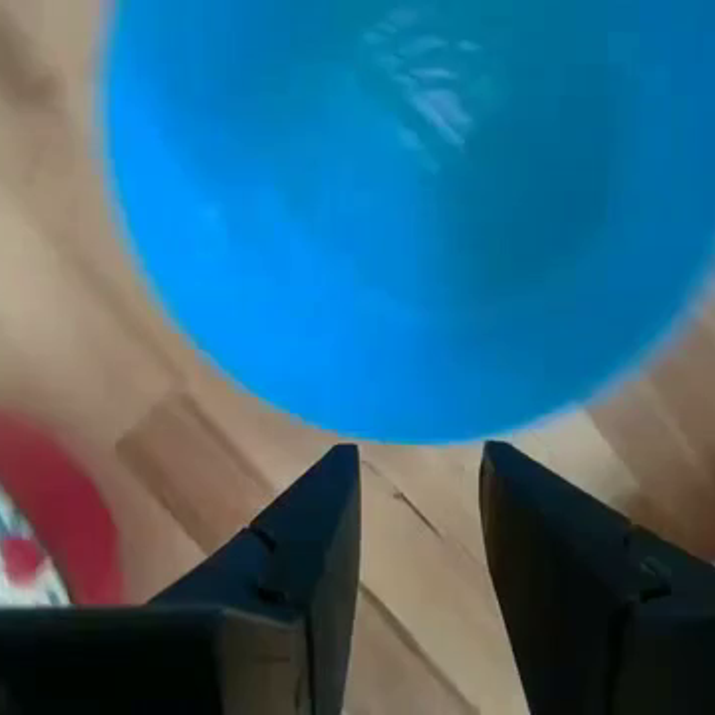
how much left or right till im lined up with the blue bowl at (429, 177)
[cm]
right: 0.5 cm
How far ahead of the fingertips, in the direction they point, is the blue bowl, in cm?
~6.9 cm
